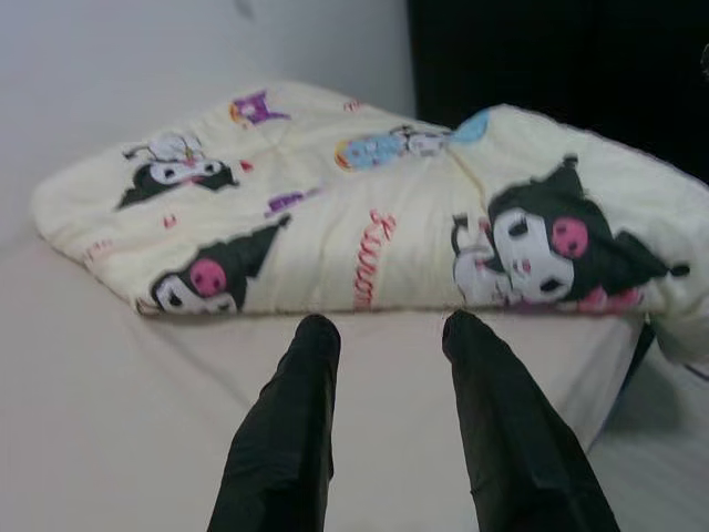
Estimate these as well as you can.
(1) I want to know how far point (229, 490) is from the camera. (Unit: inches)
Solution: About 2.4 inches
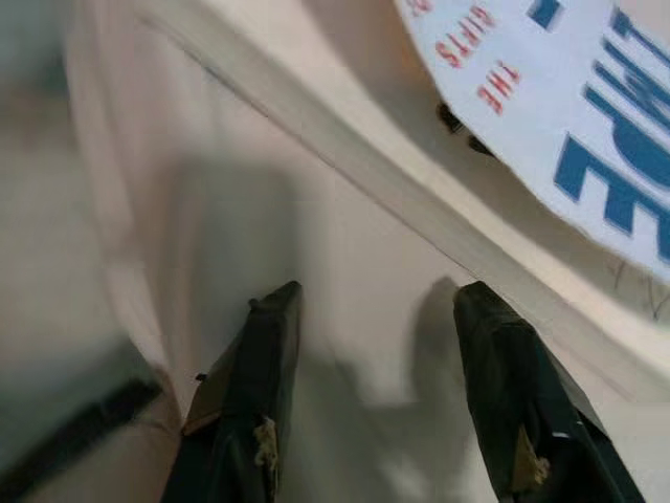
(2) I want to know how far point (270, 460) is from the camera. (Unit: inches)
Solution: About 2.7 inches
